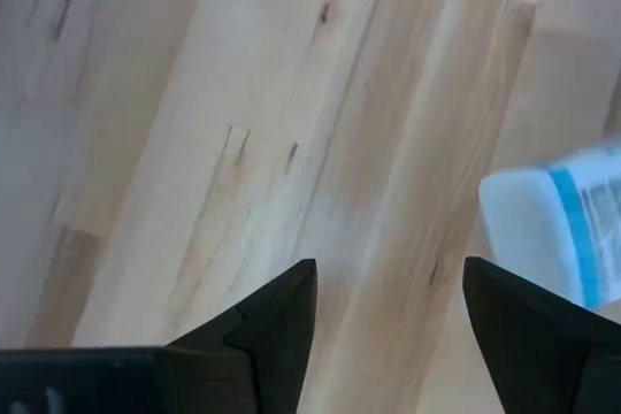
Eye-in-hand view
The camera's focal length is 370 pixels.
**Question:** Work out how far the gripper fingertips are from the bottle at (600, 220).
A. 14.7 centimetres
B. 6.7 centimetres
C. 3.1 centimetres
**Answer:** B. 6.7 centimetres

